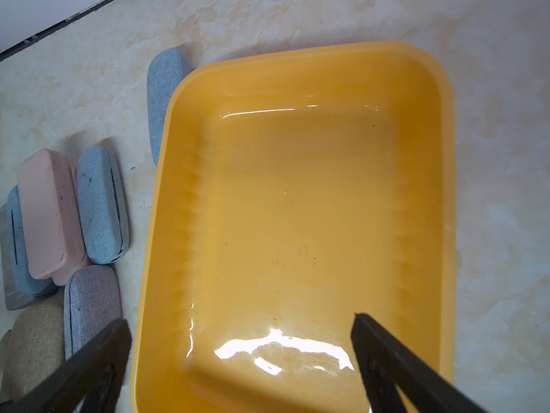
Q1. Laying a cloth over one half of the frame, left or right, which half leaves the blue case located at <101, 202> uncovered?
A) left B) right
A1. B)

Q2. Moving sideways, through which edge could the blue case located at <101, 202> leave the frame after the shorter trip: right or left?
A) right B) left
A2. B)

